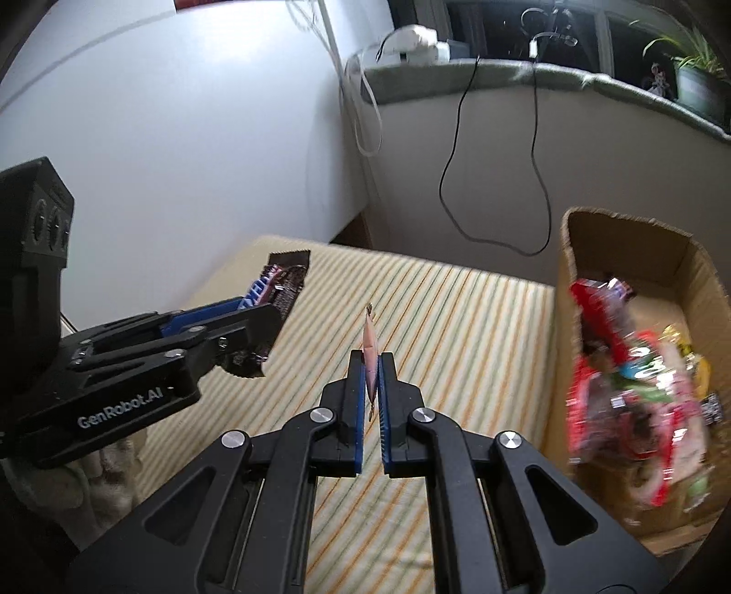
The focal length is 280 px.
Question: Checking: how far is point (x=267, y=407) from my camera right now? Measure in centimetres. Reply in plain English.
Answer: The camera is separated from point (x=267, y=407) by 20 centimetres.

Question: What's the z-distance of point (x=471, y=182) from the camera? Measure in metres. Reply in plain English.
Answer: Seen from the camera, point (x=471, y=182) lies at a depth of 0.48 metres.

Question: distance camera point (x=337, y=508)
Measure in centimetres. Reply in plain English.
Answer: Relative to the camera, point (x=337, y=508) sits at a depth of 13 centimetres.

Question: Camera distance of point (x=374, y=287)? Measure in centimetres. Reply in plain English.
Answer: The distance from the camera to point (x=374, y=287) is 27 centimetres.

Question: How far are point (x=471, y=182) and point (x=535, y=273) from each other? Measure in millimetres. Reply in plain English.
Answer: Point (x=471, y=182) and point (x=535, y=273) sit about 245 millimetres from each other.

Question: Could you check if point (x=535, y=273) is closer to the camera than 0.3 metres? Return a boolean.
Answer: False

